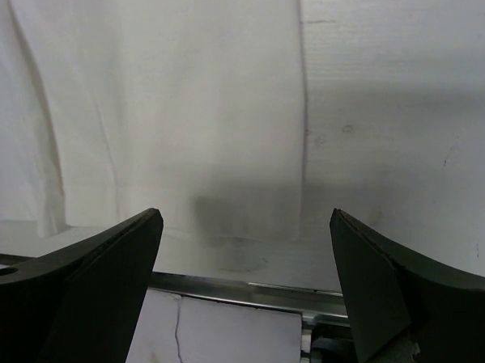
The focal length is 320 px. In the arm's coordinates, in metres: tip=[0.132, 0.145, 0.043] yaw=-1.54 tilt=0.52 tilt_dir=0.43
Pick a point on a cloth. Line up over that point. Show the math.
Cloth: pixel (173, 85)
Spot straight below the gripper: (261, 189)
Error right in the image: about -0.046 m
Error up in the image: about 0.055 m
Image right, in the arm's axes = (cos(yaw), sin(yaw)) = (cos(-1.54), sin(-1.54)) = (0.031, -1.000)
Image up, in the arm's axes = (-sin(yaw), cos(yaw)) = (1.000, 0.031)
Move = error right * image right + error up * image up = -0.046 * (0.031, -1.000) + 0.055 * (1.000, 0.031) = (0.054, 0.048) m
New position = tip + move = (0.132, 0.145) + (0.054, 0.048) = (0.186, 0.193) m
Length of the move = sqrt(0.054^2 + 0.048^2) = 0.072 m
Lined up to begin with (within 0.02 m)? 0.072 >= 0.02, so no
